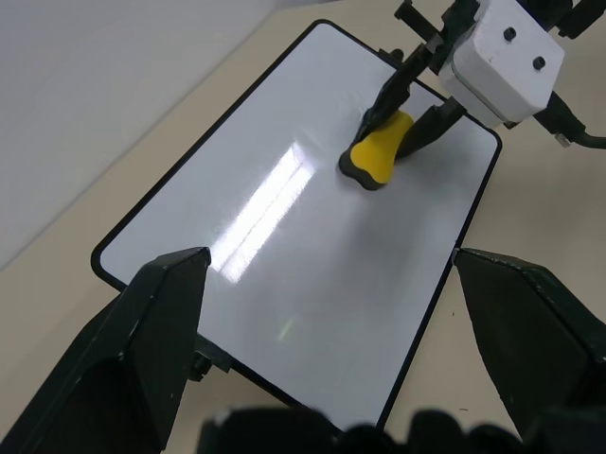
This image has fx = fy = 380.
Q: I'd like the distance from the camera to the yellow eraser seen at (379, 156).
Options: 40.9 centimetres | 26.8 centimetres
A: 26.8 centimetres
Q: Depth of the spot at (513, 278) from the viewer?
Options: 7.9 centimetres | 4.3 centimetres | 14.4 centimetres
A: 7.9 centimetres
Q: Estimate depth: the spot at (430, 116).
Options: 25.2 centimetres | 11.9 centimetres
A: 25.2 centimetres
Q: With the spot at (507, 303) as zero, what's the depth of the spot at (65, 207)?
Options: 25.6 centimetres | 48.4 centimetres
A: 25.6 centimetres
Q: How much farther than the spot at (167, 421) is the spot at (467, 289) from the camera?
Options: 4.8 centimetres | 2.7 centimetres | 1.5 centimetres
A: 2.7 centimetres
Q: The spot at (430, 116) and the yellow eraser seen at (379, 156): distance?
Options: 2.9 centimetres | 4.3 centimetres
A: 4.3 centimetres
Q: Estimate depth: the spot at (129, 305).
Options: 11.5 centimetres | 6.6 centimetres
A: 6.6 centimetres
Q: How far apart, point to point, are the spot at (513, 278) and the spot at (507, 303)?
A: 0.6 centimetres
